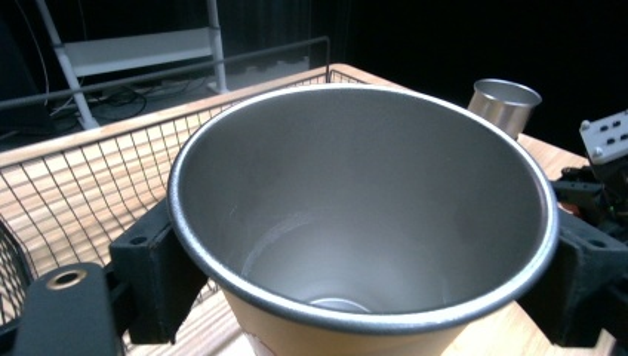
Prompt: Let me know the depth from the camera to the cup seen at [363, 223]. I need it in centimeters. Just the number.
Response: 12.9

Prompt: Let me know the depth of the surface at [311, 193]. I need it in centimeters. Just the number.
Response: 12.1

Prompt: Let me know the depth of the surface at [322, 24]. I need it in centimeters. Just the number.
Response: 151.1

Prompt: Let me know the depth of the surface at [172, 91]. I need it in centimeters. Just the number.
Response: 198.2

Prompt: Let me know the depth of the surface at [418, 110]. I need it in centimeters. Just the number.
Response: 9.8

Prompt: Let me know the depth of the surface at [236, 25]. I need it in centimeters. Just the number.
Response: 214.0

